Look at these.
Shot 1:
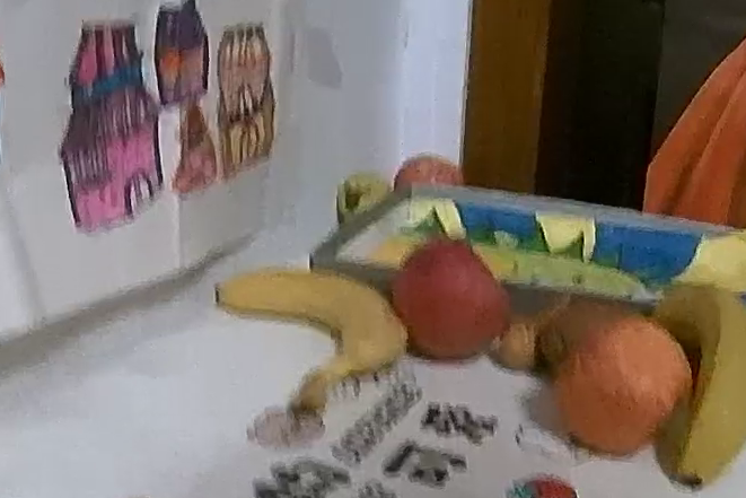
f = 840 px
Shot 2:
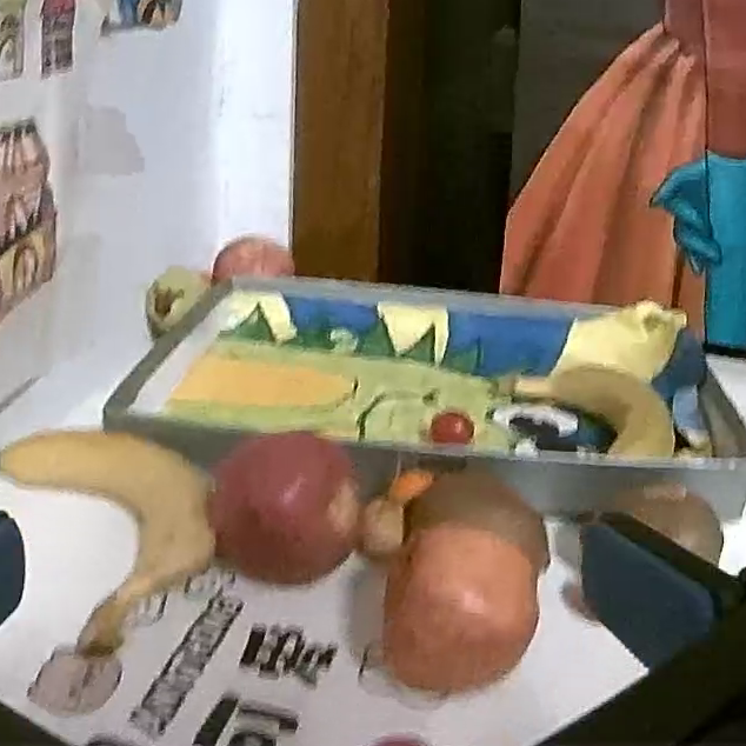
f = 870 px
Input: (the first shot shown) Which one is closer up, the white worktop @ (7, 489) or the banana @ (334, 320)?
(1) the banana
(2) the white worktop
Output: (2)
